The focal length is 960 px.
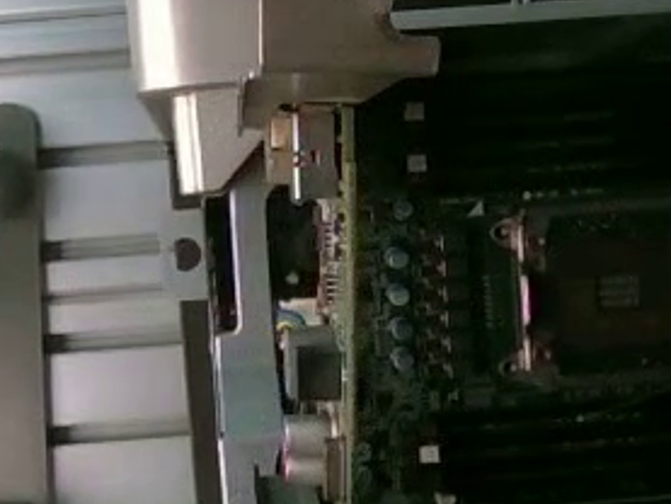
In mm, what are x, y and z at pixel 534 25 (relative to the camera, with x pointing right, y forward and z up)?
(51, 256, 59)

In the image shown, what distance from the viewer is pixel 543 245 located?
0.40 metres

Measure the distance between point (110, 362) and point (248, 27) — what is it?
8.12 inches

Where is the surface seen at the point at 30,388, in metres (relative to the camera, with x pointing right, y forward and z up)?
(-0.129, 0.393, -0.058)

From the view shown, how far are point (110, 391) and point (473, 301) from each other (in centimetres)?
15.7

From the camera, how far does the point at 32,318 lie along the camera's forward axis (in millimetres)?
393

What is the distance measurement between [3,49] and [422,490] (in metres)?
0.26

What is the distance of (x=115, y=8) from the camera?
0.40 m

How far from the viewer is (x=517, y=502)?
1.293 ft

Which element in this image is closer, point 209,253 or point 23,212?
point 209,253

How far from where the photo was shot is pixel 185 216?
0.840 feet

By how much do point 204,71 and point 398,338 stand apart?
18.0 cm

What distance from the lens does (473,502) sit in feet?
1.27

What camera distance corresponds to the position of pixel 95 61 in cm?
40.0

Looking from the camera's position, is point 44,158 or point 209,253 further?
point 44,158

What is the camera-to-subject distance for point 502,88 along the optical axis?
0.40 metres

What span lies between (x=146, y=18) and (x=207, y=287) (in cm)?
7.2

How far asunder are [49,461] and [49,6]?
19.4cm

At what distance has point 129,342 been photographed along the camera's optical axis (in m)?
0.40

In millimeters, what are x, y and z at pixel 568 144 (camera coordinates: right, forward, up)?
(94, 400, 44)
